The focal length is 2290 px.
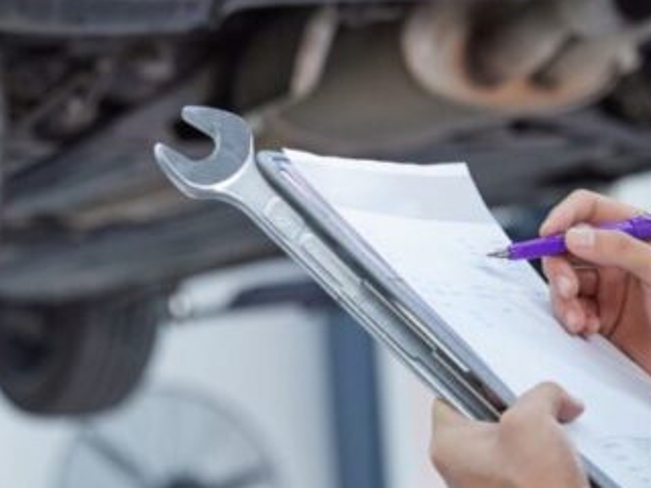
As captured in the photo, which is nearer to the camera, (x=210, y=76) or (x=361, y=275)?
(x=361, y=275)

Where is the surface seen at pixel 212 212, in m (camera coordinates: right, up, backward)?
(-0.14, 0.04, -2.93)

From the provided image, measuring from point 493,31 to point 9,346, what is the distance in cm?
171

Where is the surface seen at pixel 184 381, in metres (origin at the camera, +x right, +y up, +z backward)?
(-0.57, -0.55, -9.20)

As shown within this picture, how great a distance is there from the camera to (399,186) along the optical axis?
3.79 ft

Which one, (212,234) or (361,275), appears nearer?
(361,275)

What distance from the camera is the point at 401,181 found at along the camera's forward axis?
3.80ft

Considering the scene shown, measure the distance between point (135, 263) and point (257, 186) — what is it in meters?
2.23

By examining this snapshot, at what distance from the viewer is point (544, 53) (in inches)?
93.1

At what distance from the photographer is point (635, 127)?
274 centimetres

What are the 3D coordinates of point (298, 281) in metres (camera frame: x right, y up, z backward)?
(-0.05, -0.07, -4.12)

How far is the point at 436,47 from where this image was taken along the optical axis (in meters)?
2.35

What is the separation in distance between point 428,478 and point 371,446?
27 cm

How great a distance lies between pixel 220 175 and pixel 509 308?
15 centimetres

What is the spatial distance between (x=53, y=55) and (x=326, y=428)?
23.9 feet

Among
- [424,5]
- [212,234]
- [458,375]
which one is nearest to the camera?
[458,375]

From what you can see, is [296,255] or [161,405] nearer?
[296,255]

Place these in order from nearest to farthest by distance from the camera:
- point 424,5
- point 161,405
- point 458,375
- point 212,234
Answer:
point 458,375, point 424,5, point 212,234, point 161,405

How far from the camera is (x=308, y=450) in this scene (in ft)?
31.4

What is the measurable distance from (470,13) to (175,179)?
1.35 metres

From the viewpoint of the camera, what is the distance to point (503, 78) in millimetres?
2426

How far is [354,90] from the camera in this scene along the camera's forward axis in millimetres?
2471

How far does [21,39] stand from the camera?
223cm
